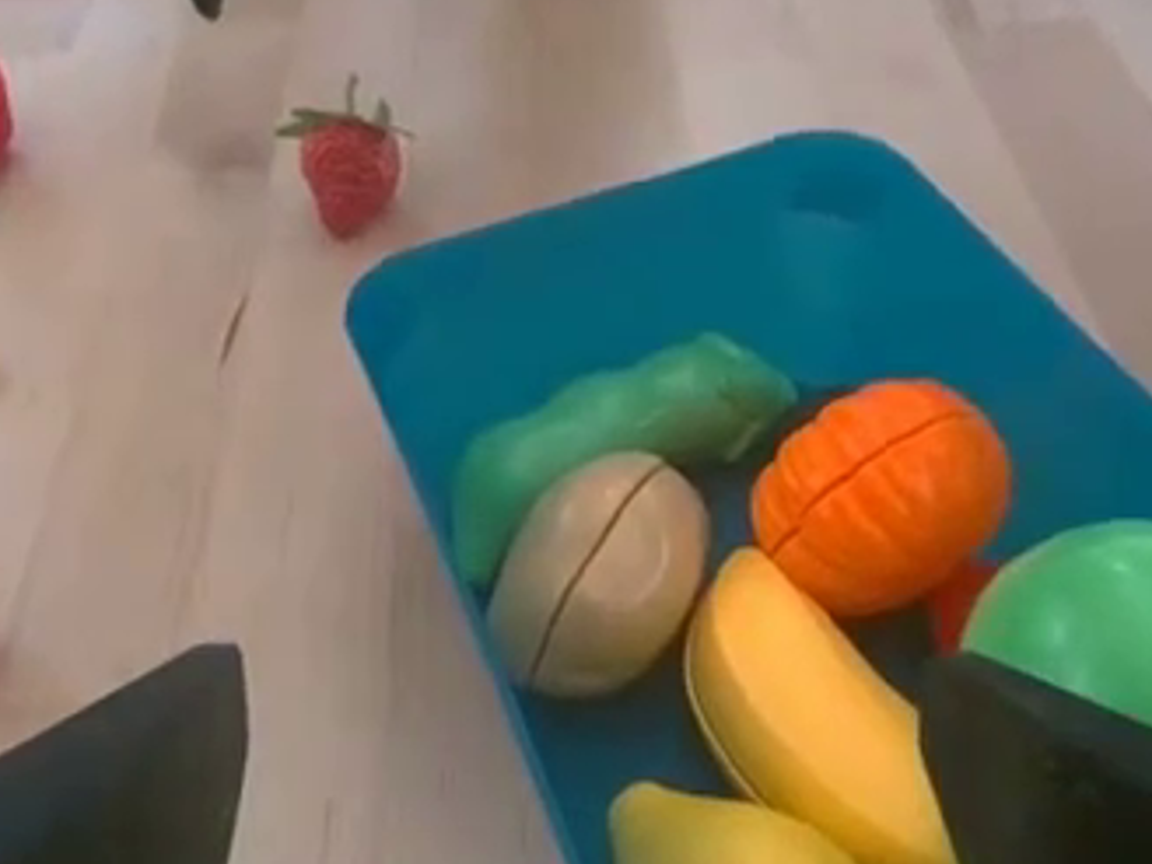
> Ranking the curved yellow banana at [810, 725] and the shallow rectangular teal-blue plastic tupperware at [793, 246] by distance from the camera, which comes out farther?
the shallow rectangular teal-blue plastic tupperware
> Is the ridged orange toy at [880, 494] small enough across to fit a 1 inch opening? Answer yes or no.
no
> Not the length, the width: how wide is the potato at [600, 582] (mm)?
36 millimetres
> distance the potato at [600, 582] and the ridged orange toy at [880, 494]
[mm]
57 millimetres
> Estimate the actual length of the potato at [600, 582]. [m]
0.054 metres
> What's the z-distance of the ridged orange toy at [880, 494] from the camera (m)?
0.224 metres
